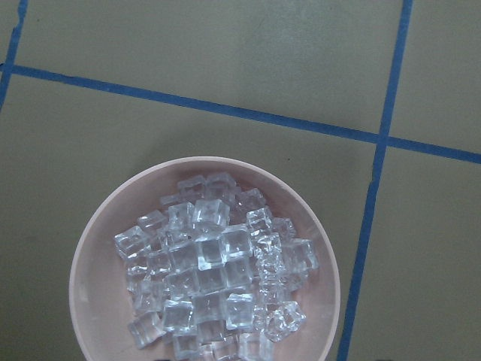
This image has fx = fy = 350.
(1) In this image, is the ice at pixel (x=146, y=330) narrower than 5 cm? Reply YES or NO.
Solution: YES
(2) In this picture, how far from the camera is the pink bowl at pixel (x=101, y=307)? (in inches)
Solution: 11 in
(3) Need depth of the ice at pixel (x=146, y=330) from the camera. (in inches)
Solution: 12 in
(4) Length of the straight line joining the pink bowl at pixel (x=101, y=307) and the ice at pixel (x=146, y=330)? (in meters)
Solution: 0.05 m
